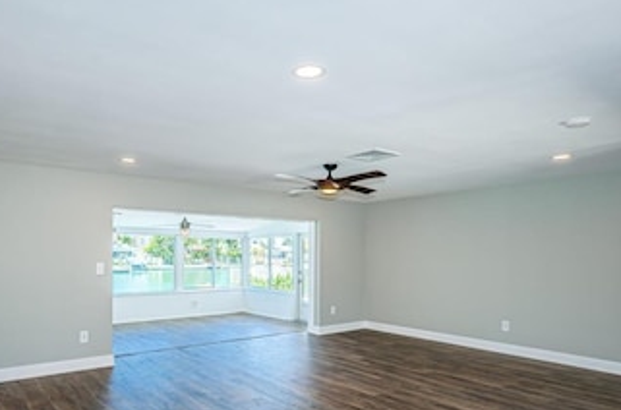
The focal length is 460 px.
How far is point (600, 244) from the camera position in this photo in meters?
6.11

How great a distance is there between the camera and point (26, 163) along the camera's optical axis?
470 centimetres

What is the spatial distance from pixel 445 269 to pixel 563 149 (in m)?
3.18

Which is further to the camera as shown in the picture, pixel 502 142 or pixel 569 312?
pixel 569 312

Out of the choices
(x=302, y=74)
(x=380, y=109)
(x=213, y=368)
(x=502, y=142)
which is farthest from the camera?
(x=213, y=368)

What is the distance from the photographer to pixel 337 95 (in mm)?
3032

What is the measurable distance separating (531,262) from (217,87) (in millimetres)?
5469

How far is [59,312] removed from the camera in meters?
4.85

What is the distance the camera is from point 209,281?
10.4 meters

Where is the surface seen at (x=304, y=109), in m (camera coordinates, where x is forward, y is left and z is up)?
(3.27, 0.08, 0.63)

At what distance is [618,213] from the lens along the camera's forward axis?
6023 millimetres

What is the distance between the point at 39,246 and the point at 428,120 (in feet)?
13.9

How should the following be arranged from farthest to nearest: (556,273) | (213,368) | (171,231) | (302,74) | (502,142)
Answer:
(171,231) > (556,273) > (213,368) > (502,142) > (302,74)

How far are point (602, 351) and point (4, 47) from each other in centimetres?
679

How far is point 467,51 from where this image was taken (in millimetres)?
2463

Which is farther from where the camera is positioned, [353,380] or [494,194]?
[494,194]

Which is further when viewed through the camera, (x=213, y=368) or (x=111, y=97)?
(x=213, y=368)

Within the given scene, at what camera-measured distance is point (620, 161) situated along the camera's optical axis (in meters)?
5.42

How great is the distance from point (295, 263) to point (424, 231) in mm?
2899

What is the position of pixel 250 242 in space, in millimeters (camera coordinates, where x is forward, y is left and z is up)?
(10901, 1536, -979)

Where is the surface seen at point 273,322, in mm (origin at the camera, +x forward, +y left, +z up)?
(9197, 824, -2472)

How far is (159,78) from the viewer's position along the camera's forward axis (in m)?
2.61

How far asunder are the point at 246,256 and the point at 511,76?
875 centimetres
